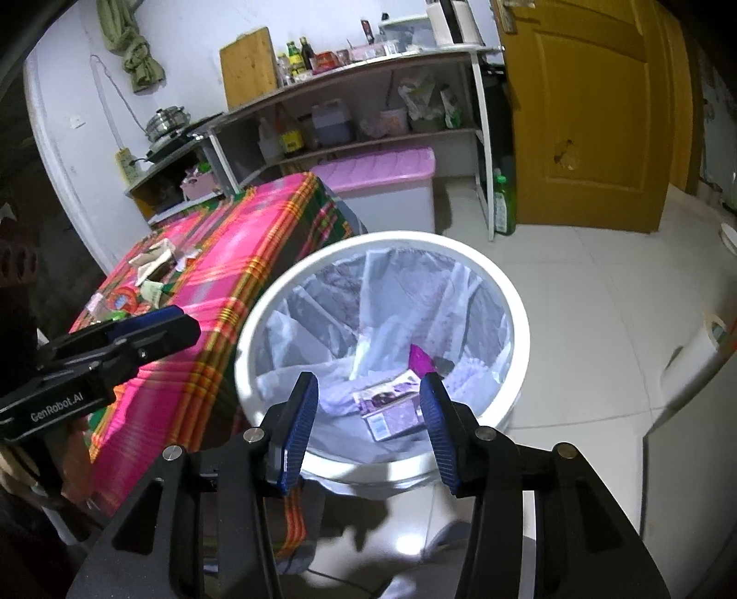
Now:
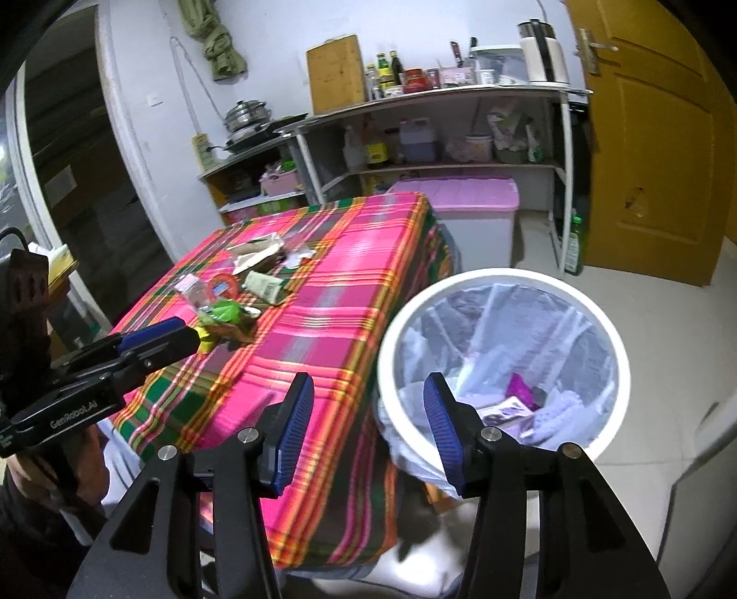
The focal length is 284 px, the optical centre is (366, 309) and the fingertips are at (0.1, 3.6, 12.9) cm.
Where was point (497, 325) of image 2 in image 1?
[384, 296]
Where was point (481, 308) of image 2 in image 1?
[359, 280]
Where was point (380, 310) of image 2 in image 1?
[238, 298]
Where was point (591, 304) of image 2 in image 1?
[480, 258]
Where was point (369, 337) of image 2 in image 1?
[223, 327]
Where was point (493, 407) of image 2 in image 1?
[386, 384]
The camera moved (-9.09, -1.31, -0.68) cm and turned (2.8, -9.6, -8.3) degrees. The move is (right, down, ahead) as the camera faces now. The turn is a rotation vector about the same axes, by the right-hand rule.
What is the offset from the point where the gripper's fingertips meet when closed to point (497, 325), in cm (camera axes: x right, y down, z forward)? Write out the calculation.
Same point in image 1: (384, 296)
Lens distortion: too large to triangulate
Depth by eye ≈ 33.3 cm
Right of the camera ≈ 16.6 cm
Down from the camera ≈ 2.1 cm
From the fingertips = (right, down, depth) - fingertips = (16.6, 2.1, 33.3) - (0.1, 3.6, 12.9) = (16.5, -1.5, 20.4) cm
Would the fingertips close on that exact spot? no
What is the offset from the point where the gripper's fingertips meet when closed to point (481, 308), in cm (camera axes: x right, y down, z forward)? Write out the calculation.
Same point in image 1: (359, 280)
Lens distortion: too large to triangulate
Depth by eye ≈ 32.9 cm
Right of the camera ≈ 14.1 cm
Down from the camera ≈ -0.1 cm
From the fingertips = (right, down, depth) - fingertips = (14.1, -0.1, 32.9) - (0.1, 3.6, 12.9) = (14.0, -3.7, 20.0) cm
Would the fingertips close on that exact spot? no
